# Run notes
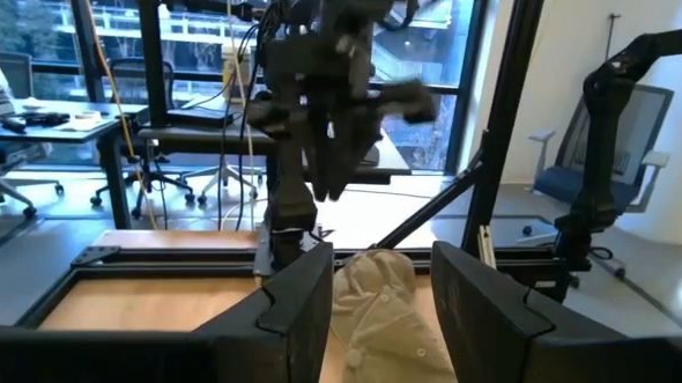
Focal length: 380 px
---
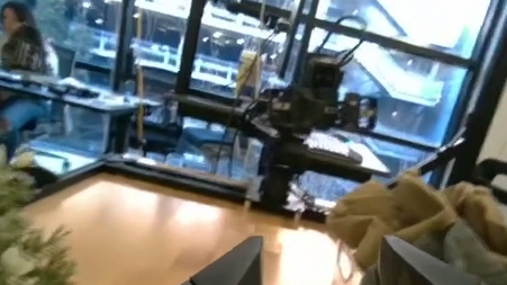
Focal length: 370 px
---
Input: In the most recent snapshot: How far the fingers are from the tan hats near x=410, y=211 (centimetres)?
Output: ~30.7 centimetres
